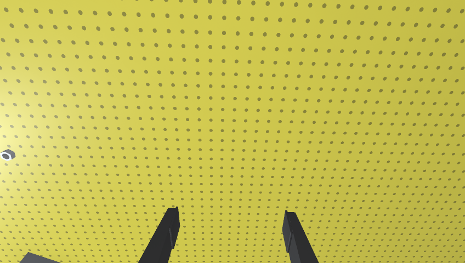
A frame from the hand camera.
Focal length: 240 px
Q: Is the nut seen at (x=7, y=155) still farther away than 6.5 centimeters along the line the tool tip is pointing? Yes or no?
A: Yes
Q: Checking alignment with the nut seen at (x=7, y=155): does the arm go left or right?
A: Left.
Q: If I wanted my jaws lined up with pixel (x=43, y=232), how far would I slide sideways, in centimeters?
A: Probably 22.7 centimeters left.
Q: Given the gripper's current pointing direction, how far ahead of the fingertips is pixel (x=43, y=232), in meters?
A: Around 0.085 meters forward.
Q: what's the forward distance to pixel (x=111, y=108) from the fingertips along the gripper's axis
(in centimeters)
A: About 8.7 centimeters.
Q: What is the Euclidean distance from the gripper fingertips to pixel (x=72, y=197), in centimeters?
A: 20.7 centimeters.
